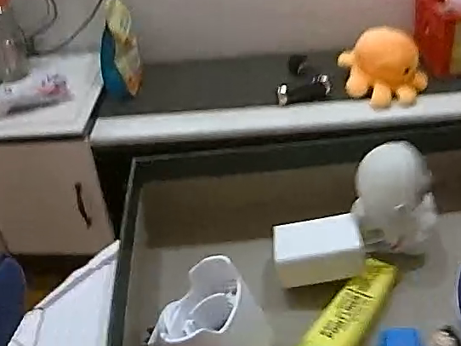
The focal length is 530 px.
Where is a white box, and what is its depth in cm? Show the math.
Location: (315, 250)
Endpoints: (273, 259), (363, 243)
Apparent size = √((363 - 273)² + (259 - 243)²) = 91 px
True size ≈ 5.2 cm
Depth = focal length · true size / apparent size = 530 · 5.2 / 91 = 30.3 cm
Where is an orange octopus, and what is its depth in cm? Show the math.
Location: (382, 63)
Endpoints: (370, 27), (391, 106)
Apparent size = √((391 - 370)² + (106 - 27)²) = 82 px
True size ≈ 17.7 cm
Depth = focal length · true size / apparent size = 530 · 17.7 / 82 = 114.4 cm
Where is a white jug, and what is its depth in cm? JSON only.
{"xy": [216, 327], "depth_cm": 23.6}
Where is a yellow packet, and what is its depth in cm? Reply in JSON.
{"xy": [339, 327], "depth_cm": 25.2}
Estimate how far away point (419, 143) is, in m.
0.338
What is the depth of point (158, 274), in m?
0.311
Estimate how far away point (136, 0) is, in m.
1.303
